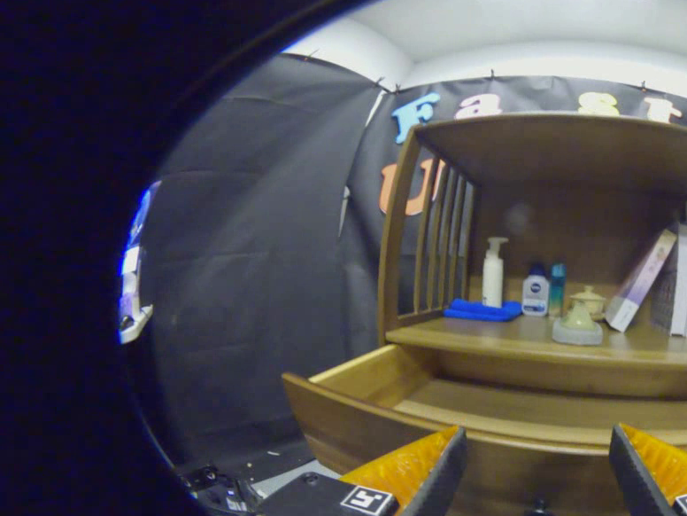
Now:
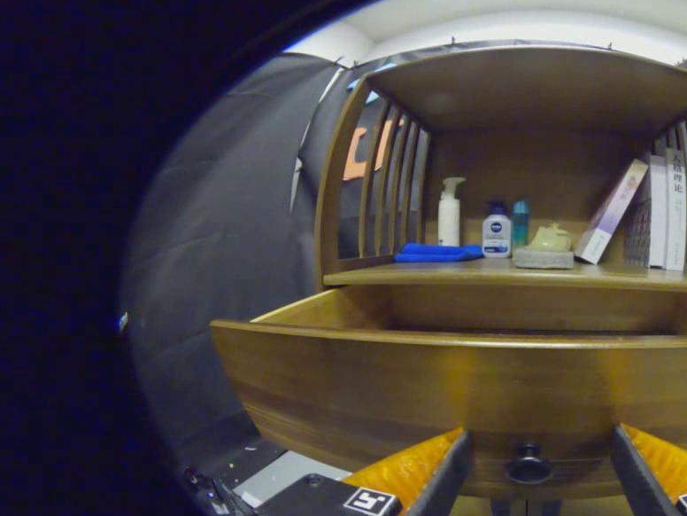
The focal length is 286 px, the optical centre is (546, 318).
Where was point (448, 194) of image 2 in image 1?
[492, 253]
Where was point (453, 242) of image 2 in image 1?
[496, 301]
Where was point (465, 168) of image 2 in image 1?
[508, 222]
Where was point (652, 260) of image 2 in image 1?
[673, 328]
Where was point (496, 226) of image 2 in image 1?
[535, 287]
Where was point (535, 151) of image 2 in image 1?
[574, 211]
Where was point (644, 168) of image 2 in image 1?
[673, 239]
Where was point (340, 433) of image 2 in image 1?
hidden
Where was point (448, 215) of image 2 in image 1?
[492, 275]
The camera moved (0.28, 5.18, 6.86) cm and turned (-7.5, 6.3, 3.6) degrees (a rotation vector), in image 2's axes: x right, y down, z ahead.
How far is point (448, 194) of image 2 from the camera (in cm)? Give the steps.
Same point in image 1: (492, 253)
Lens distortion: too large to triangulate
Depth by eye ≈ 50.8 cm
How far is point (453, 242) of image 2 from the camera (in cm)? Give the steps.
Same point in image 1: (496, 301)
Lens distortion: too large to triangulate
Depth by eye ≈ 53.5 cm
